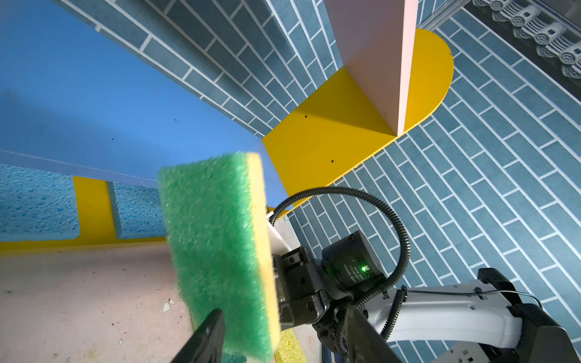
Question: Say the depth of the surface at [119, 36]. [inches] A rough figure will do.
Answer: 14 inches

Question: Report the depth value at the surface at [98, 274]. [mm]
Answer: 248 millimetres

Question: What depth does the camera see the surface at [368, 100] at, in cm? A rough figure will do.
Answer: 43 centimetres

